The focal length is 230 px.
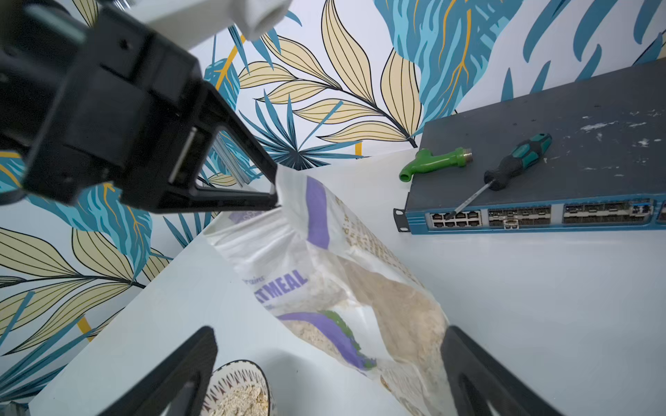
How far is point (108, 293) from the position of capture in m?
0.609

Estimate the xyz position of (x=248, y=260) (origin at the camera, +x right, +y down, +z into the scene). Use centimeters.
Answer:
(-4.6, 3.0, 13.6)

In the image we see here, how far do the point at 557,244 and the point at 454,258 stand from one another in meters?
0.102

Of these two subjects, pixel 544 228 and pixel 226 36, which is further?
pixel 226 36

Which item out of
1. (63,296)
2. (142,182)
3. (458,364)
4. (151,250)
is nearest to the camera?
(458,364)

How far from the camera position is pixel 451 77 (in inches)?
18.69

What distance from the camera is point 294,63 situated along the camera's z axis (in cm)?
58.9

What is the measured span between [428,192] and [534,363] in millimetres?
207

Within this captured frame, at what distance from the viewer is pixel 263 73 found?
2.099 feet

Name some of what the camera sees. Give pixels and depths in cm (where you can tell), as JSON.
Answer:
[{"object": "green plastic tap fitting", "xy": [433, 164], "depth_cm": 36.9}, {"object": "green-and-black-handled screwdriver", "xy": [515, 162], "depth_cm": 28.3}, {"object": "clear crinkly plastic bag", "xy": [324, 274]}]

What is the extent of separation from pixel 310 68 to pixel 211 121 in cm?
53.6

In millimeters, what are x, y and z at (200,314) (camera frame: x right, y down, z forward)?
(-235, 190, 434)

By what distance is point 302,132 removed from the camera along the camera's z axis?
0.697 metres

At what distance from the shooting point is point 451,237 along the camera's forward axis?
326mm

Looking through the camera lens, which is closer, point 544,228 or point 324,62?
point 544,228

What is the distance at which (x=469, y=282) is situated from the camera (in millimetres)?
268

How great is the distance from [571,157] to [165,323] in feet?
2.273

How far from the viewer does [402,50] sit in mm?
481
